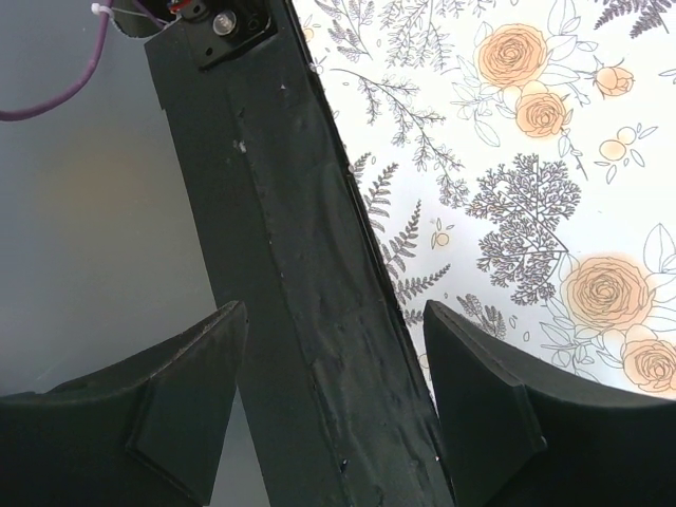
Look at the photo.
How far left or right should I steer the arm to line up with the fabric at (505, 126), in m? Just the number. Count right as positive. Answer: 0.099
If we only count the gripper's forward direction, how far is the fabric at (505, 126) from the fingertips, in m? Just the number. Answer: 0.134
